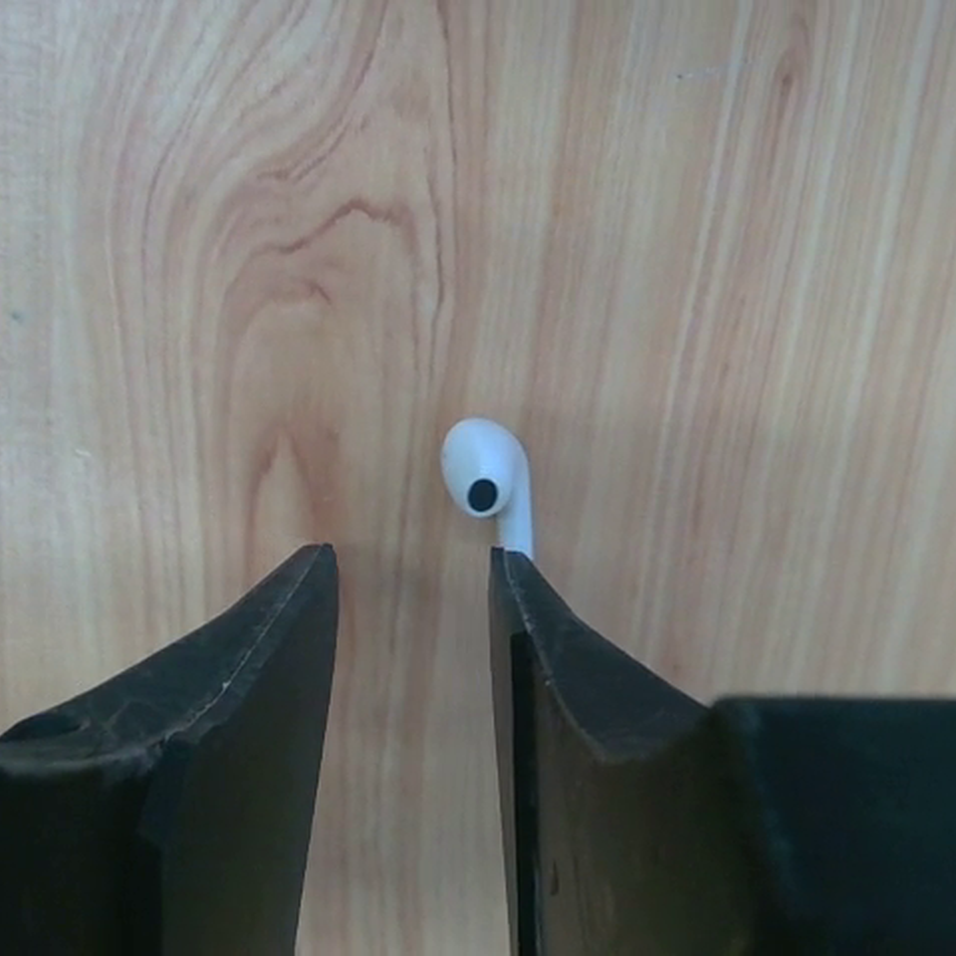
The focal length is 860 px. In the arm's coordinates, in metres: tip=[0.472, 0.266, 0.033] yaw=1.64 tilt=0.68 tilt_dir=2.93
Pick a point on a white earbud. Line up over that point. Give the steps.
White earbud: pixel (486, 467)
Spot straight below the gripper: (392, 550)
Offset right in the image ≈ 0.016 m
Offset up in the image ≈ 0.018 m
Image right, in the arm's axes = (cos(yaw), sin(yaw)) = (cos(1.64), sin(1.64)) = (-0.069, 0.998)
Image up, in the arm's axes = (-sin(yaw), cos(yaw)) = (-0.998, -0.069)
Move = offset right × image right + offset up × image up = 0.016 × (-0.069, 0.998) + 0.018 × (-0.998, -0.069) = (-0.019, 0.015) m
Goal = tip + move = (0.472, 0.266) + (-0.019, 0.015) = (0.453, 0.281) m
Length of the move = √((-0.019)² + 0.015²) = 0.024 m
Already lined up (within 0.02 m)? 0.024 ≥ 0.02, so no
